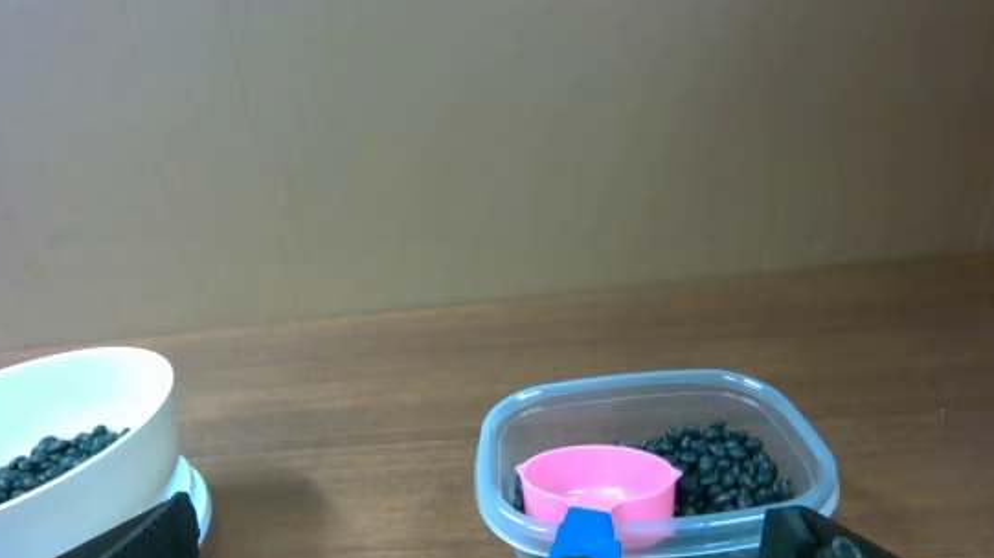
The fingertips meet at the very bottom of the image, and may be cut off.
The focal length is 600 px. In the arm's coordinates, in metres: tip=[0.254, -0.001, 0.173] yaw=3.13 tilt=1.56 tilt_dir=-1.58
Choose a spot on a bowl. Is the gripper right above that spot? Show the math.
Bowl: at (67, 391)
Spot straight below the gripper: below the image
Offset right in the image ≈ -0.290 m
Offset up in the image ≈ 0.253 m
Image right, in the arm's axes = (cos(yaw), sin(yaw)) = (cos(3.13), sin(3.13)) = (-1.000, 0.012)
Image up, in the arm's axes = (-sin(yaw), cos(yaw)) = (-0.012, -1.000)
Move = offset right × image right + offset up × image up = -0.290 × (-1.000, 0.012) + 0.253 × (-0.012, -1.000) = (0.287, -0.256) m
New position = tip + move = (0.254, -0.001) + (0.287, -0.256) = (0.541, -0.257) m
Distance to move = √(0.287² + (-0.256)²) = 0.385 m
Lined up (within 0.02 m)? 0.385 ≥ 0.02, so no
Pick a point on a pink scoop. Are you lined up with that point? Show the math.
Pink scoop: at (614, 479)
Spot straight below the gripper: below the image
Offset right in the image ≈ 0.050 m
Offset up in the image ≈ 0.176 m
Image right, in the arm's axes = (cos(yaw), sin(yaw)) = (cos(3.13), sin(3.13)) = (-1.000, 0.012)
Image up, in the arm's axes = (-sin(yaw), cos(yaw)) = (-0.012, -1.000)
Move = offset right × image right + offset up × image up = 0.050 × (-1.000, 0.012) + 0.176 × (-0.012, -1.000) = (-0.052, -0.175) m
New position = tip + move = (0.254, -0.001) + (-0.052, -0.175) = (0.202, -0.176) m
Distance to move = √((-0.052)² + (-0.175)²) = 0.183 m
Lined up (within 0.02 m)? 0.183 ≥ 0.02, so no
